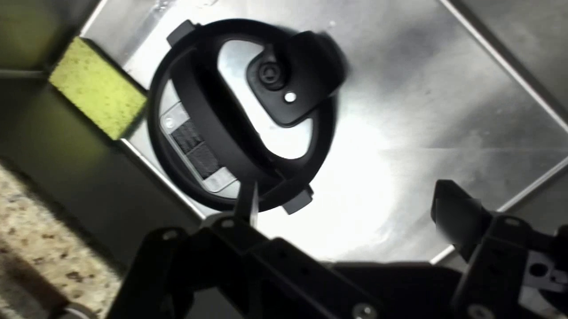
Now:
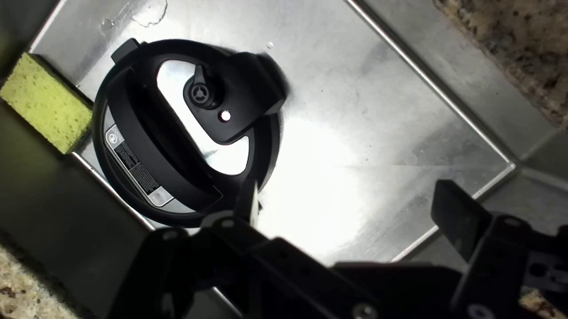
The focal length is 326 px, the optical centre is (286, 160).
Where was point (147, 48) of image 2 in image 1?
[206, 28]
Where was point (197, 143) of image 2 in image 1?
[256, 126]
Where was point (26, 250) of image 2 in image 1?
[95, 232]
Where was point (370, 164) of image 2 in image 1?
[432, 147]
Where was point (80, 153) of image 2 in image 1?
[129, 139]
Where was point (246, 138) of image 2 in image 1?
[308, 120]
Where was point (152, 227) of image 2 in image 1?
[202, 214]
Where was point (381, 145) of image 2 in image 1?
[444, 128]
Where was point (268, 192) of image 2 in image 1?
[319, 178]
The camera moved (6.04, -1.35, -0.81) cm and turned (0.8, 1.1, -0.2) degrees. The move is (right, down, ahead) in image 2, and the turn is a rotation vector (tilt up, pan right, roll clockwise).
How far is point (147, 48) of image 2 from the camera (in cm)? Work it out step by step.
In image 1: (206, 28)
Lens distortion: small
Without the rotation = (206, 28) rotated by (-0.8, -1.1, 0.2) degrees = (200, 32)
Shift in x = 200 - 147 = 53 px
Pixels from centre = 200 - 286 = -86 px
Depth = (focal length * move right - pixels from centre * move ahead) / shift = (326 * 6.04 - (-86) * (-0.81)) / 53 = (1969.04 - 69.66) / 53 = 1899.38 / 53 = 35.8 cm
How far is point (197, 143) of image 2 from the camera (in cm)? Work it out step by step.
In image 1: (256, 126)
Lens distortion: small
Without the rotation = (256, 126) rotated by (-0.8, -1.1, 0.2) degrees = (250, 130)
Shift in x = 250 - 197 = 53 px
Pixels from centre = 250 - 286 = -36 px
Depth = (focal length * move right - pixels from centre * move ahead) / shift = (326 * 6.04 - (-36) * (-0.81)) / 53 = (1969.04 - 29.16) / 53 = 1939.88 / 53 = 36.6 cm
